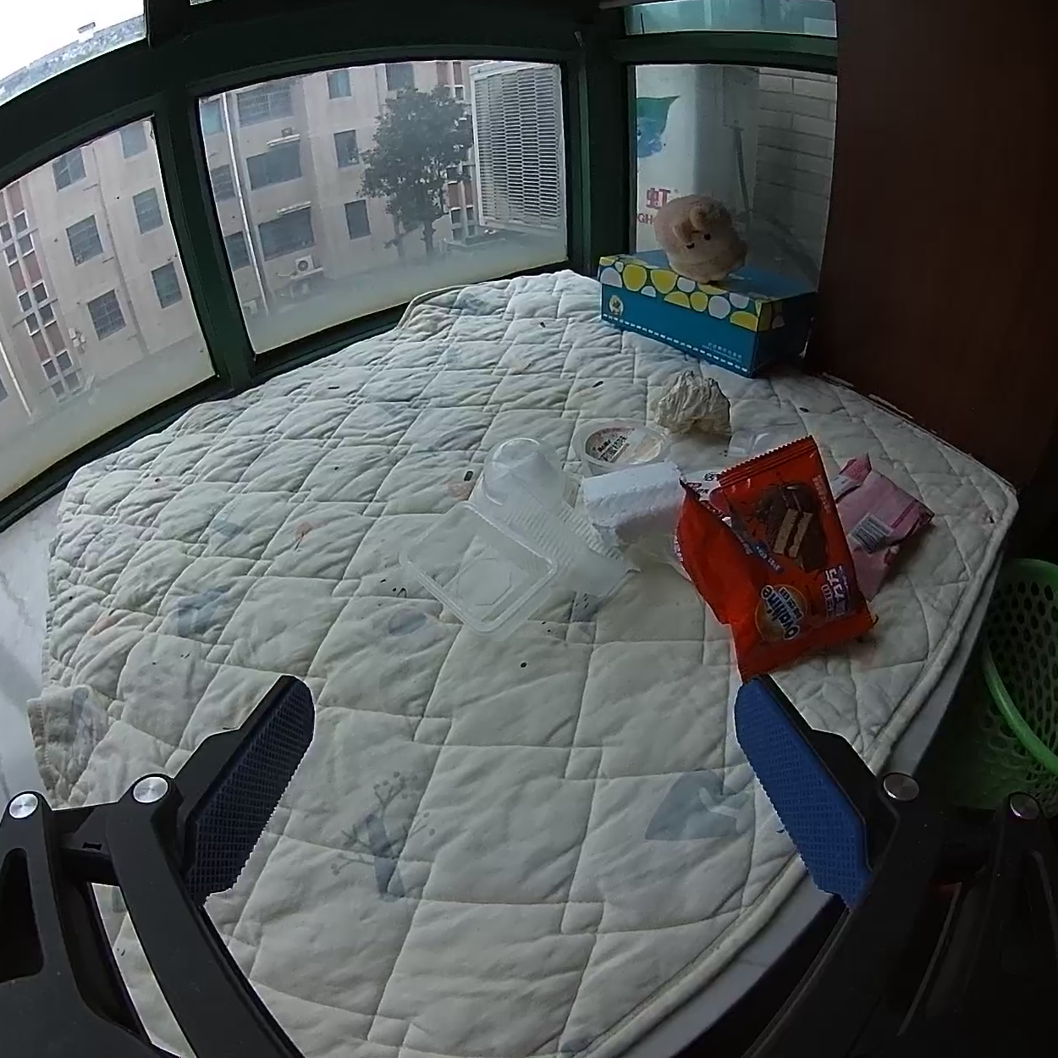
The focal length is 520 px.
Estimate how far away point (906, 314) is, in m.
0.391
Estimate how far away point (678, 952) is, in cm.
15.8
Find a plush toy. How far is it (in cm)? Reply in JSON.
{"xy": [697, 237], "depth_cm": 42.5}
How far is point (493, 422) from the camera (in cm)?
46.8
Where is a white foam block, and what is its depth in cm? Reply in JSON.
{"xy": [630, 504], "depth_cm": 29.9}
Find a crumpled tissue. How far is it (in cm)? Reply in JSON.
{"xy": [695, 407], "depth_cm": 39.3}
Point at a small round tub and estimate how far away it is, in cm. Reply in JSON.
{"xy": [618, 448], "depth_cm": 37.9}
